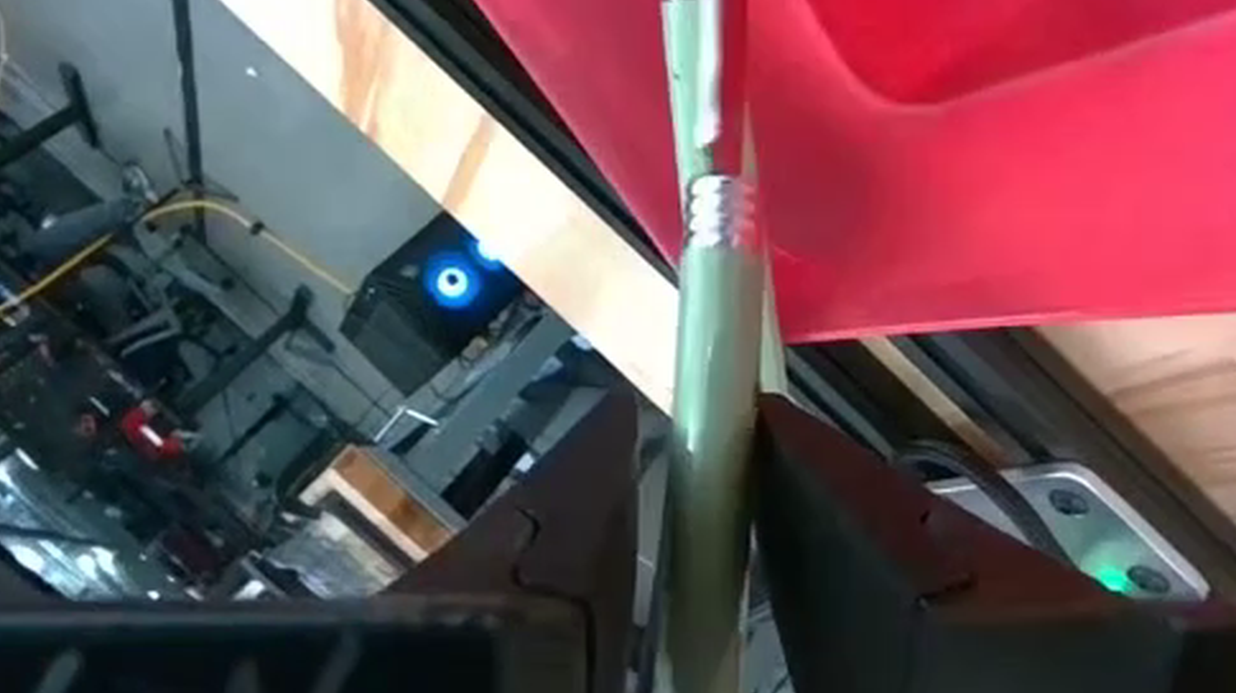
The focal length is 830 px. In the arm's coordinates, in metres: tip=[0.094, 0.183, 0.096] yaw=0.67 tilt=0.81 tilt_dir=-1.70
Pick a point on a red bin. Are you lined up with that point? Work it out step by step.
Red bin: at (1071, 47)
Going straight down, the gripper lands at: (998, 40)
Offset right in the image ≈ 0.013 m
Offset up in the image ≈ 0.004 m
Image right, in the arm's axes = (cos(yaw), sin(yaw)) = (cos(0.67), sin(0.67)) = (0.784, 0.621)
Image up, in the arm's axes = (-sin(yaw), cos(yaw)) = (-0.621, 0.784)
Move = offset right × image right + offset up × image up = 0.013 × (0.784, 0.621) + 0.004 × (-0.621, 0.784) = (0.008, 0.011) m
New position = tip + move = (0.094, 0.183) + (0.008, 0.011) = (0.102, 0.194) m
Distance to move = √(0.008² + 0.011²) = 0.014 m
Lined up (within 0.02 m)? 0.014 < 0.02, so yes
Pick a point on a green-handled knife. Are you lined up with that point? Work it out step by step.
Green-handled knife: at (707, 301)
Going straight down, the gripper lands at: (998, 40)
Offset right in the image ≈ -0.001 m
Offset up in the image ≈ 0.024 m, ignoring height (the point only appears below the landing spot because of the viewpoint)
Image right, in the arm's axes = (cos(yaw), sin(yaw)) = (cos(0.67), sin(0.67)) = (0.784, 0.621)
Image up, in the arm's axes = (-sin(yaw), cos(yaw)) = (-0.621, 0.784)
Move = offset right × image right + offset up × image up = -0.001 × (0.784, 0.621) + 0.024 × (-0.621, 0.784) = (-0.016, 0.018) m
New position = tip + move = (0.094, 0.183) + (-0.016, 0.018) = (0.078, 0.201) m
Distance to move = √((-0.016)² + 0.018²) = 0.024 m
Lined up (within 0.02 m)? 0.024 ≥ 0.02, so no
